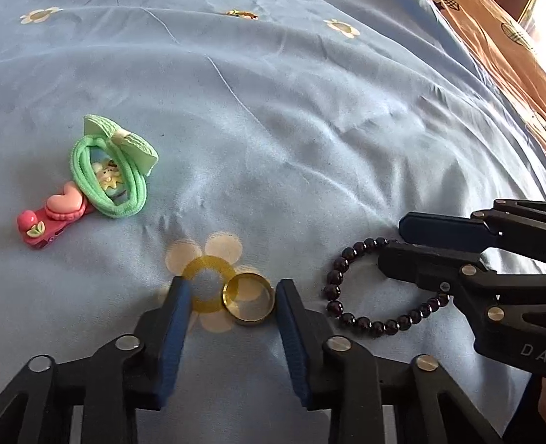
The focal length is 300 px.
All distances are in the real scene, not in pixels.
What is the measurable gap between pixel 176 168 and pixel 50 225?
2.70 inches

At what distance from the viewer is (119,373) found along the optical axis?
2.40 inches

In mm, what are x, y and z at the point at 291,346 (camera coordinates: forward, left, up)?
(96, -7, -42)

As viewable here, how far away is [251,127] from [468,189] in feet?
0.55

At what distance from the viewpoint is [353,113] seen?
8.00 inches

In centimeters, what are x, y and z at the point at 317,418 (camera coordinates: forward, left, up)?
(9.8, -2.0, -7.6)

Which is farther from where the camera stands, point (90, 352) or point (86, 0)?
point (86, 0)

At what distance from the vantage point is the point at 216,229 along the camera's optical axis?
0.14 m

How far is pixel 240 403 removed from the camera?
97 millimetres

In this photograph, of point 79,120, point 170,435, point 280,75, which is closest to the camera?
point 170,435

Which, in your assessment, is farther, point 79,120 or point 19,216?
point 79,120

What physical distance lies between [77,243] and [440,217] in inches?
7.28

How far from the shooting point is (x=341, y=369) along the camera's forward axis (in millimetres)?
75

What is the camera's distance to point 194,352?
0.345ft

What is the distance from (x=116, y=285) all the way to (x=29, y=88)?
15.3 centimetres

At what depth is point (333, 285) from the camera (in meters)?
0.13

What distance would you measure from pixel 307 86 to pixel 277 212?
10.5 cm

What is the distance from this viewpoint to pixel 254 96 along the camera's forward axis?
0.18m

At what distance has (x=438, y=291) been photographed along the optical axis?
12.0cm

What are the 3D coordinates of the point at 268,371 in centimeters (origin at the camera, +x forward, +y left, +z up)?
(10.7, 0.0, -5.8)

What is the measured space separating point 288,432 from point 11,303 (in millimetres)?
126

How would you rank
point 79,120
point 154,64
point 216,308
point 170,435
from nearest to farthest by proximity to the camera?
point 170,435, point 216,308, point 79,120, point 154,64

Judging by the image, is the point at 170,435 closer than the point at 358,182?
Yes
